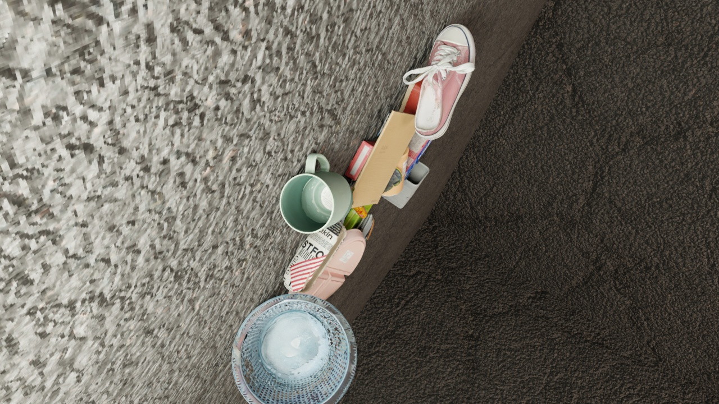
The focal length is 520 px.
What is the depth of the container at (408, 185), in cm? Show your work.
Edges: (390, 203), (428, 167)
Real span across the view ~ 14.1 cm
Apparent span = sqrt((428 - 390)**2 + (203 - 167)**2) = 52 px
Depth = focal length * real span / apparent span = 520 * 14.1 / 52 = 141.0 cm
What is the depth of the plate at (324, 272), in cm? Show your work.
Edges: (359, 230), (307, 294)
Real span across the view ~ 18.5 cm
Apparent span = sqrt((359 - 307)**2 + (294 - 230)**2) = 82 px
Depth = focal length * real span / apparent span = 520 * 18.5 / 82 = 117.3 cm
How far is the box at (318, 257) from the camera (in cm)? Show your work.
Edges: (338, 222), (291, 292)
Real span across the view ~ 16.4 cm
Apparent span = sqrt((338 - 291)**2 + (292 - 222)**2) = 84 px
Depth = focal length * real span / apparent span = 520 * 16.4 / 84 = 101.5 cm
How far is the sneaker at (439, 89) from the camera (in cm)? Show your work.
Edges: (464, 26), (416, 132)
Real span across the view ~ 22.1 cm
Apparent span = sqrt((464 - 416)**2 + (132 - 26)**2) = 116 px
Depth = focal length * real span / apparent span = 520 * 22.1 / 116 = 99.1 cm
